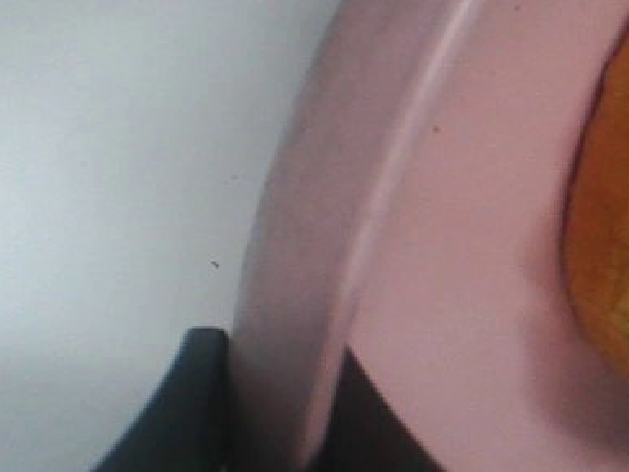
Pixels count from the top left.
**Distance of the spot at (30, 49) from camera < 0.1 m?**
nope

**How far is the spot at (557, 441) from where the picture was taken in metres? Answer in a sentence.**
It's about 0.175 m away.

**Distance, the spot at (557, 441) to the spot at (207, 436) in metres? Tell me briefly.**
Estimated: 0.108 m.

